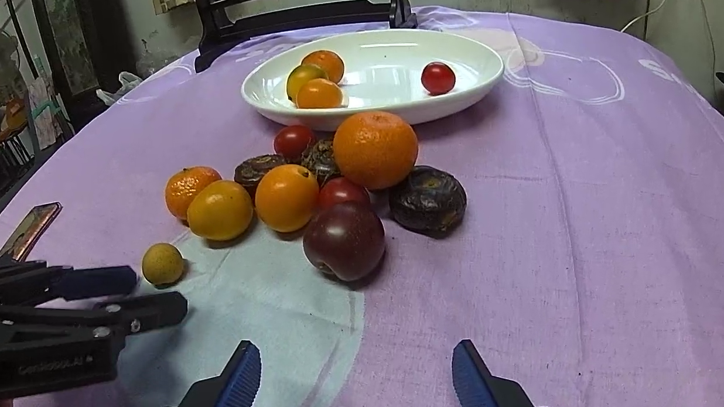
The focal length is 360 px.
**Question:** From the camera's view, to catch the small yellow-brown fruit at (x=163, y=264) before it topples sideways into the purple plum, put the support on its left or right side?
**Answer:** right

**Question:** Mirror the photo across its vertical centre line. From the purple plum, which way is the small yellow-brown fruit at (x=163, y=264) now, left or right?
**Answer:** right

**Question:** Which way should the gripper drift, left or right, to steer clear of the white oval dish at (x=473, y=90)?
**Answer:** left

